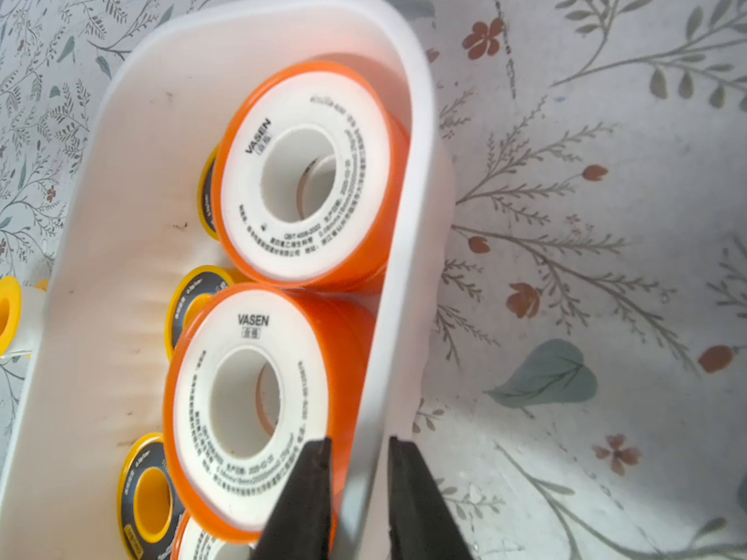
Query: Which word, right or left, makes 'the yellow sealing tape spool at (x=151, y=509) is not to the ___ of the gripper' false from the camera's view?
A: left
B: right
Result: A
Query: After rotating the image a quarter turn to the right, would the yellow sealing tape spool at (x=151, y=509) sit below or above the orange spool at (x=304, y=106)?
A: below
B: above
Result: B
